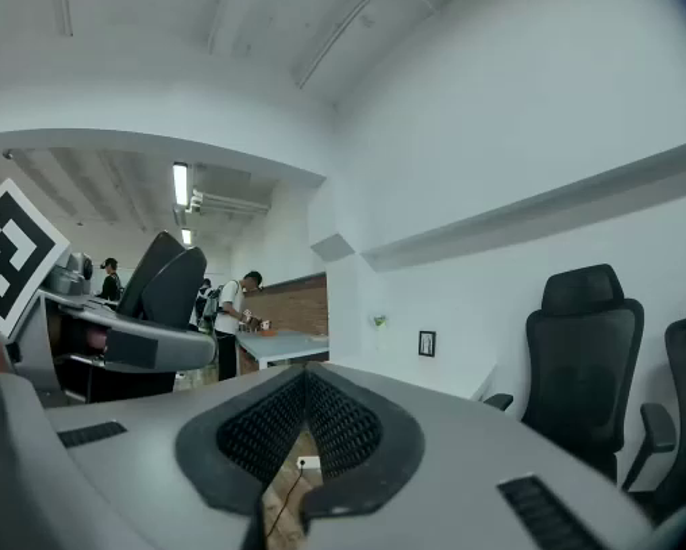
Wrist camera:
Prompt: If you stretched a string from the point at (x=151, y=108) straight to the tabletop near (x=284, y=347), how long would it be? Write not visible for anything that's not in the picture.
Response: 2.05 m

